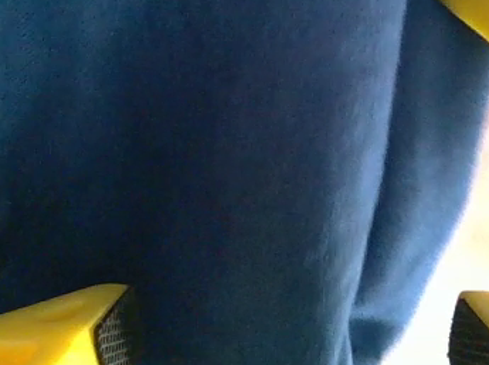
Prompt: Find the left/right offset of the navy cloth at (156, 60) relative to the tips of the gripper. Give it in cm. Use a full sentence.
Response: In the left-right direction, the navy cloth is displaced from the claw by 2 centimetres to the left.

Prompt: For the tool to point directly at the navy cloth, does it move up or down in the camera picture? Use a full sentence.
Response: To aim directly at the navy cloth, the end effector must shift, in its own camera frame, up.

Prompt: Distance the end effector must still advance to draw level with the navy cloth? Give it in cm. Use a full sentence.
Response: The forward offset of the navy cloth from the gripper's fingertips along the gripper's pointing direction is 2 centimetres.

